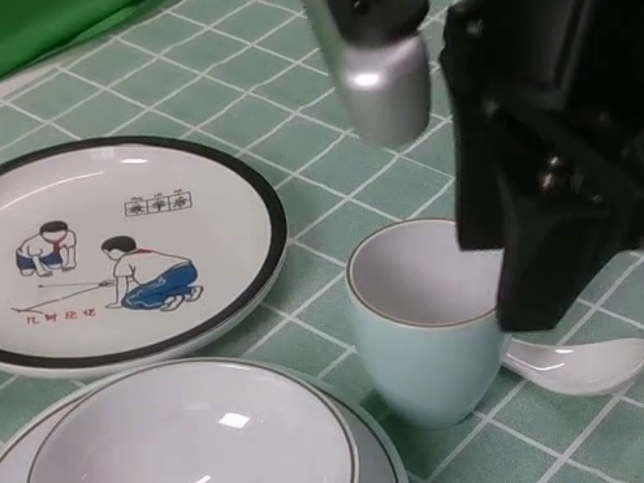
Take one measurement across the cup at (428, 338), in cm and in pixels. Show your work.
Real size ≈ 9.2 cm
Endpoints: (418, 219), (437, 428)
Apparent size = sqrt((437 - 418)^2 + (428 - 219)^2) = 210 px
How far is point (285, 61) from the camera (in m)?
0.759
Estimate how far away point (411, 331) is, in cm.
46.6
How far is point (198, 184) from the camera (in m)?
0.646
